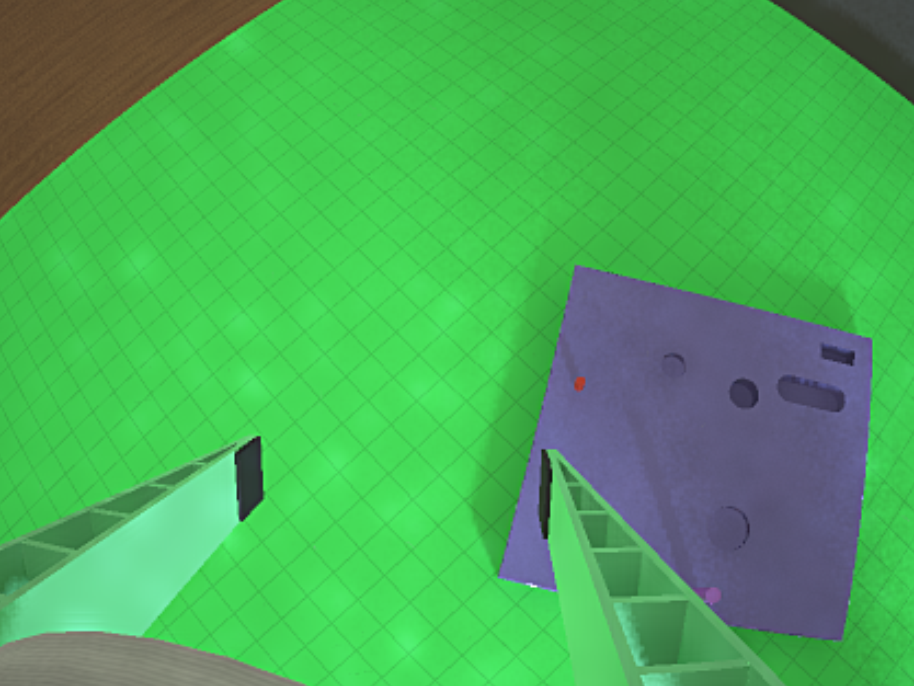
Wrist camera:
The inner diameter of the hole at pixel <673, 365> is 0.01 m.
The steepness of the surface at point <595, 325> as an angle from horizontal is 0°.
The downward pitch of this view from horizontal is 69°.
